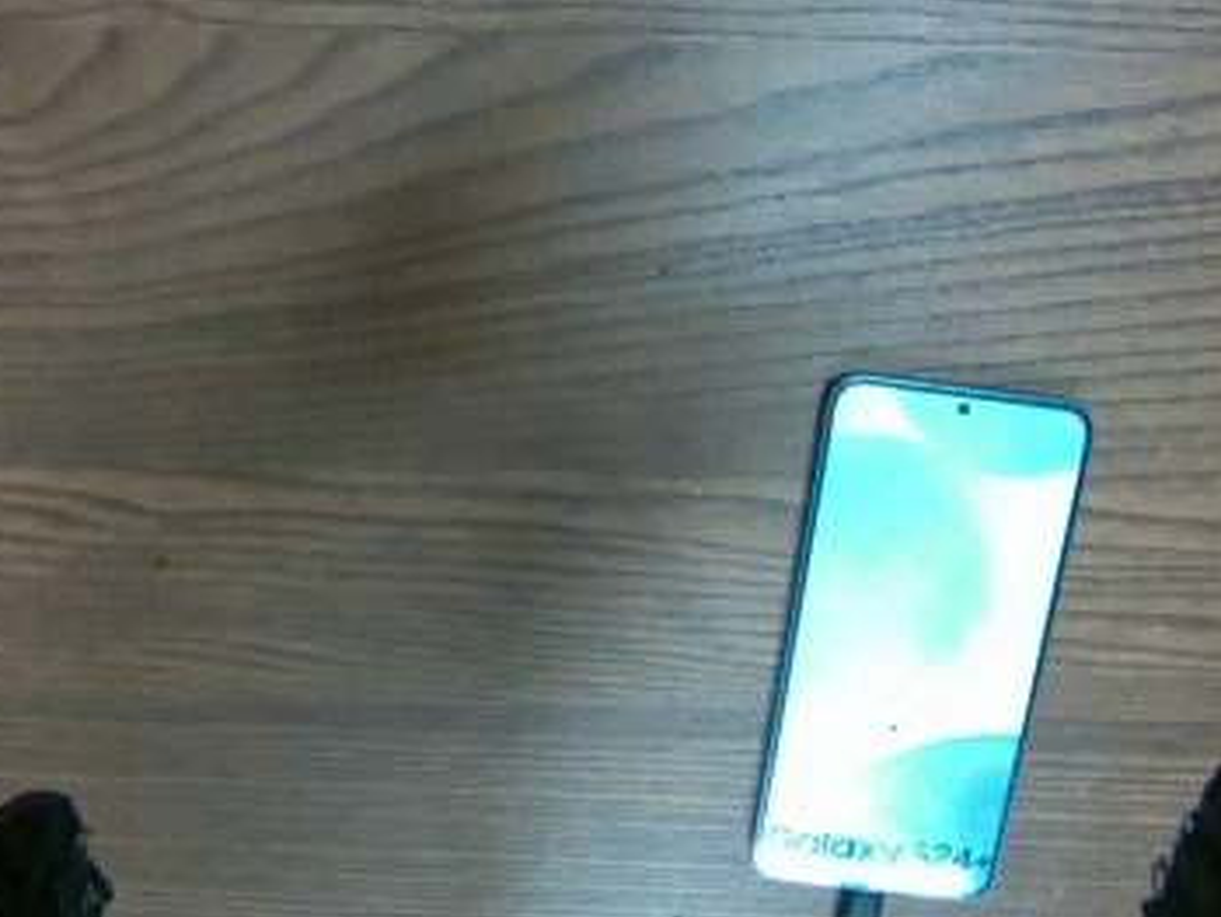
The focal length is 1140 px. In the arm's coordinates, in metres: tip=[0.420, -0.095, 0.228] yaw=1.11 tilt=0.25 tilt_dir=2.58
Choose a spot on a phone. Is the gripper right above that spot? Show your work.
Phone: at (926, 639)
Going straight down, the gripper lands at: (625, 411)
Gap right in the picture: about 0.088 m
Gap up in the picture: about -0.067 m
Picture right, in the arm's axes = (cos(yaw), sin(yaw)) = (cos(1.11), sin(1.11)) = (0.445, 0.896)
Picture up, in the arm's axes = (-sin(yaw), cos(yaw)) = (-0.896, 0.445)
Move = gap right * picture right + gap up * picture up = 0.088 * (0.445, 0.896) + (-0.067) * (-0.896, 0.445) = (0.099, 0.049) m
New position = tip + move = (0.420, -0.095) + (0.099, 0.049) = (0.519, -0.046) m
Distance to move = sqrt(0.099^2 + 0.049^2) = 0.110 m
Lined up (within 0.02 m)? 0.110 >= 0.02, so no
